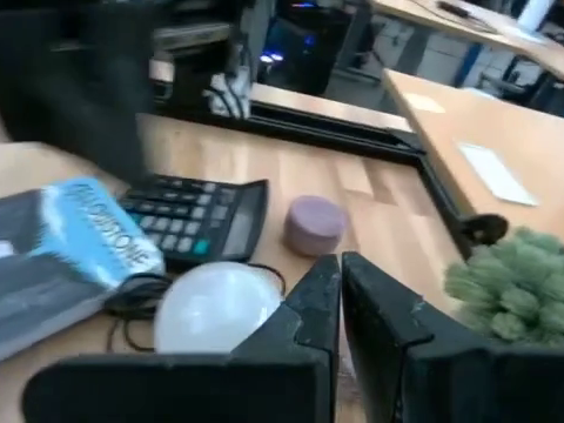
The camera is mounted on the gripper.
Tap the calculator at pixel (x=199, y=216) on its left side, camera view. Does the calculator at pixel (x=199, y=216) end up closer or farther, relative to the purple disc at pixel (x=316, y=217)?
closer
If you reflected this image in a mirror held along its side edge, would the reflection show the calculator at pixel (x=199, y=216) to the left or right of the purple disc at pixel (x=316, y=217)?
right
